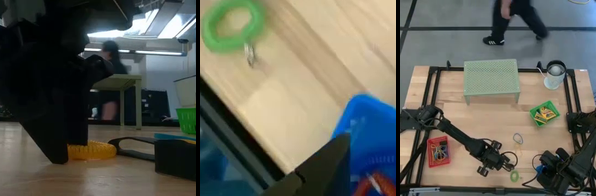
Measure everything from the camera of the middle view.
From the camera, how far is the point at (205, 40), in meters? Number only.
0.25
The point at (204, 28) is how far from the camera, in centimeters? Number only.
25
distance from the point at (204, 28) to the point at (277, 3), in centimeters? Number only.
6
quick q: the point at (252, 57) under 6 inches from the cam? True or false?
False.
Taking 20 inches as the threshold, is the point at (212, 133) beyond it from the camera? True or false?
False.
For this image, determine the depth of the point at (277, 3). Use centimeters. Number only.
24
